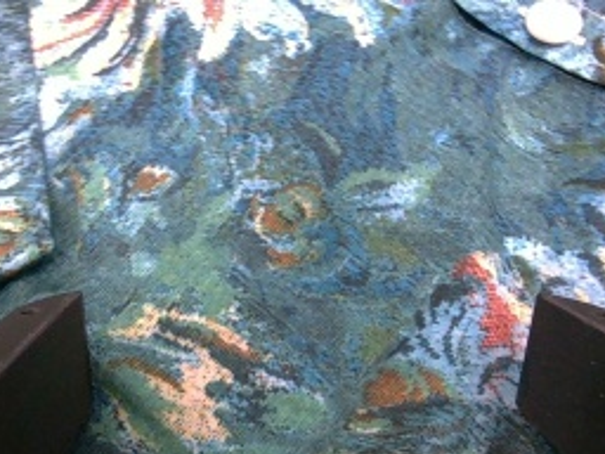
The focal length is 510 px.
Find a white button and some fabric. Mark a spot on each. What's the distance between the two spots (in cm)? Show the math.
White button: at (561, 31), depth ≈ 16.5 cm
Fabric: at (339, 173), depth ≈ 14.6 cm
Difference across the image ≈ 9.1 cm
Depth difference = 16.5 - 14.6 = 1.9 cm
Total distance = √(difference across the image² + depth difference²) = √(9.1² + 1.9²) = 9.3 cm
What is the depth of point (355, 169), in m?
0.146
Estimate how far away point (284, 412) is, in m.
0.121
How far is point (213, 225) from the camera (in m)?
0.138
